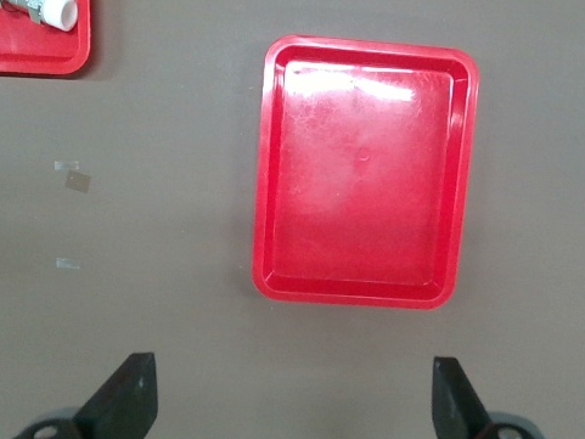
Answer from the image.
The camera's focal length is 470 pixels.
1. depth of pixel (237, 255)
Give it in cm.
64.2
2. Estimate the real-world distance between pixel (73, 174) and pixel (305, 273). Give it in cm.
33.1
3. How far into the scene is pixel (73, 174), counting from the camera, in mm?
634
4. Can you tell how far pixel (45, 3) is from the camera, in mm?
547
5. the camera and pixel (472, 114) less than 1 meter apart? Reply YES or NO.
YES
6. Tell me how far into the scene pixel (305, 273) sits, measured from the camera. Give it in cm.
63.8
